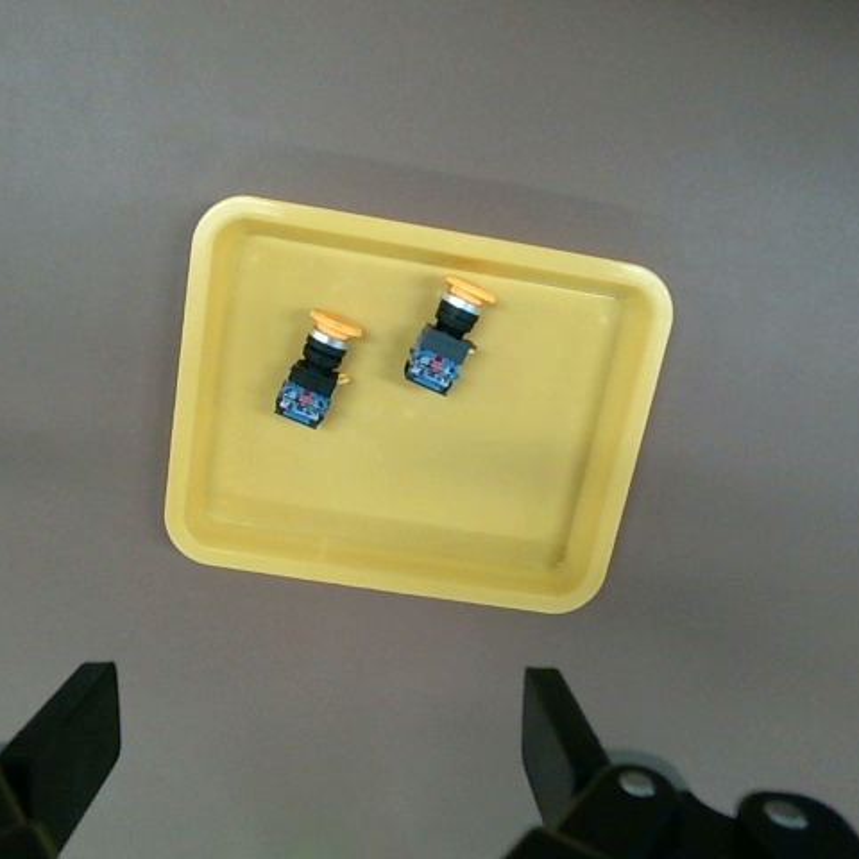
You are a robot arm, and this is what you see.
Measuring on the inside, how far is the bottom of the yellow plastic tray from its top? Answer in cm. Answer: 2.8
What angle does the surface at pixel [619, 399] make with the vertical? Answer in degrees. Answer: 23
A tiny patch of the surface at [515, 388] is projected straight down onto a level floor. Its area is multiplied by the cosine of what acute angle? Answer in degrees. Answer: 1
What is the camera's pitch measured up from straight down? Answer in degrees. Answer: 14
